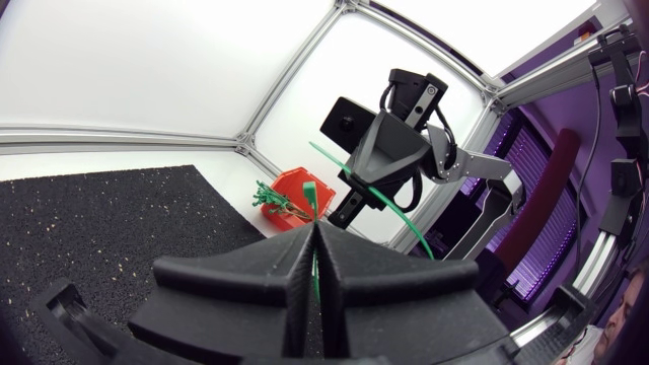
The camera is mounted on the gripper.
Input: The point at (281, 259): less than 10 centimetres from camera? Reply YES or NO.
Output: YES
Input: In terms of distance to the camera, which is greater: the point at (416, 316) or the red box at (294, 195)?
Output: red box at (294, 195)
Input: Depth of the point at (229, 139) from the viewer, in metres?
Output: 0.825
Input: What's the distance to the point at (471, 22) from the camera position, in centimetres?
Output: 46.1
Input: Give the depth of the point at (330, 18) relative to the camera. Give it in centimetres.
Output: 78.9
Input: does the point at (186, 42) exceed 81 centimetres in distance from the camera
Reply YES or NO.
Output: NO
